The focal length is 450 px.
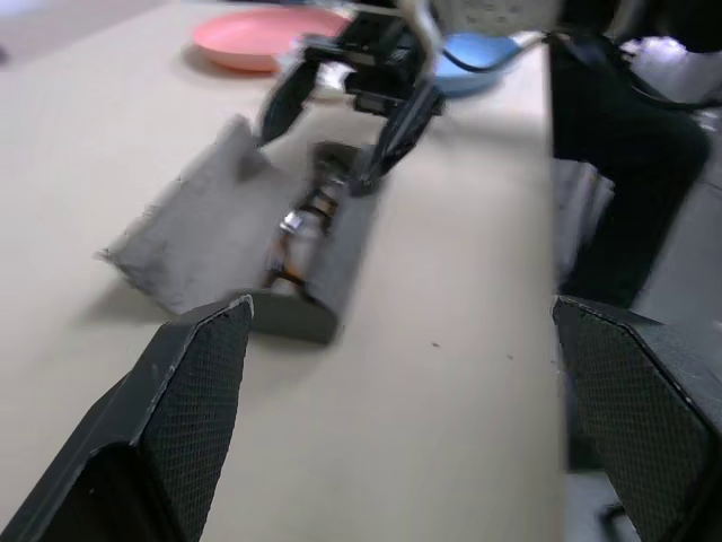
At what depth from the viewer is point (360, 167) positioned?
27.3cm

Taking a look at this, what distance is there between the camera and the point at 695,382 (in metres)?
0.06

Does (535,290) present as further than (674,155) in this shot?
No

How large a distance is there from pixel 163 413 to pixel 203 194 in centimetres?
24.5

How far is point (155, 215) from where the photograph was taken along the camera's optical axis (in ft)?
0.83

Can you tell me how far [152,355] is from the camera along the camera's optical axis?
68mm

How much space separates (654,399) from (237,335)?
74 mm

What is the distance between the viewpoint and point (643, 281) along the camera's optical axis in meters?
1.01

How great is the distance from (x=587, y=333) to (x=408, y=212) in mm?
220

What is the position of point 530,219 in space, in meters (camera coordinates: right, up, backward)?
(0.115, 0.036, -0.300)

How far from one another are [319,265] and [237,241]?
84 mm

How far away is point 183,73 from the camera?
0.50m

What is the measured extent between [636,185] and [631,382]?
1.03m

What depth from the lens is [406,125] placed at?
0.27m

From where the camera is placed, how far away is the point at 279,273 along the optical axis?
0.762 ft

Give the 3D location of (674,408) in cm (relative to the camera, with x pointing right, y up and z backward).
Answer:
(4.4, -1.9, -6.1)

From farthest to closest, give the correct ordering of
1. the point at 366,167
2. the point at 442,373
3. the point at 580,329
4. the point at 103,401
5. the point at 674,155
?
the point at 674,155 → the point at 366,167 → the point at 442,373 → the point at 580,329 → the point at 103,401

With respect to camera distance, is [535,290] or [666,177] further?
[666,177]

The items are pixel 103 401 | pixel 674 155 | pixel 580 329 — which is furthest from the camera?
pixel 674 155

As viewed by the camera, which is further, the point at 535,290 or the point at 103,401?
the point at 535,290

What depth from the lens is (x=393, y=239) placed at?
0.921 ft

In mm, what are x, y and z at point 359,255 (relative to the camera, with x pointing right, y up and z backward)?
(-1, 10, -270)
